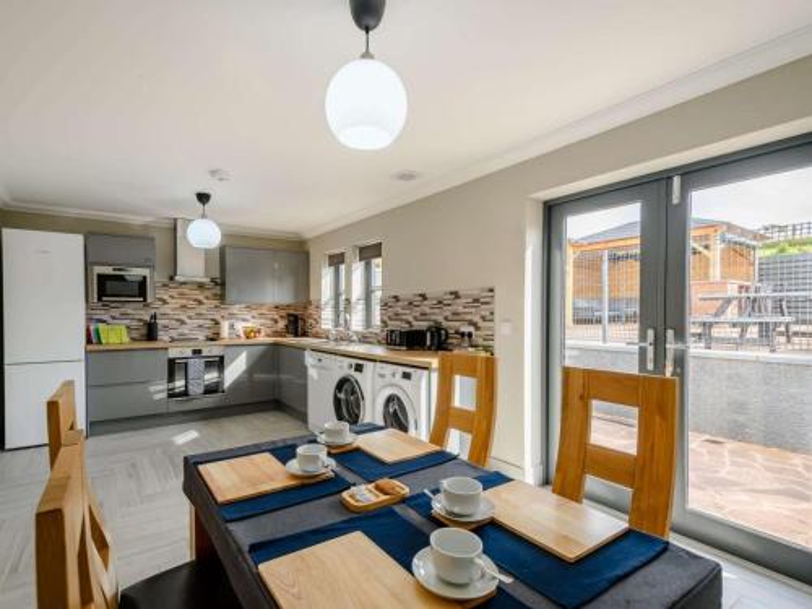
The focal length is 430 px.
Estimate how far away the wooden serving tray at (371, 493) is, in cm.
117.5
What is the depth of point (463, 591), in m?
0.82
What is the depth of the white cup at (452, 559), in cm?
82.2
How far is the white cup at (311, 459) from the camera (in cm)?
133.8
